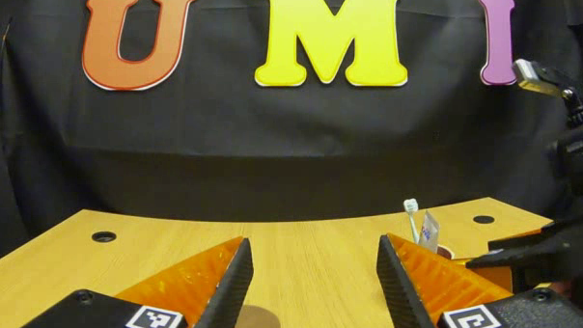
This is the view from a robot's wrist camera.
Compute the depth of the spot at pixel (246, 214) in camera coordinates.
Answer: 0.649 meters
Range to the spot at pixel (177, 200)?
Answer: 0.621 meters
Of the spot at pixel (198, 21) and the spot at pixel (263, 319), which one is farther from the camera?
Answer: The spot at pixel (198, 21)
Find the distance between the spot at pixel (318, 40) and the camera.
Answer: 0.596 meters
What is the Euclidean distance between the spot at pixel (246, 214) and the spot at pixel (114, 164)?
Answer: 0.308 meters
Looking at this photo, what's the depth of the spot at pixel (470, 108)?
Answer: 0.649 meters
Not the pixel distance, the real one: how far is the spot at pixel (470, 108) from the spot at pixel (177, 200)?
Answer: 0.715 meters
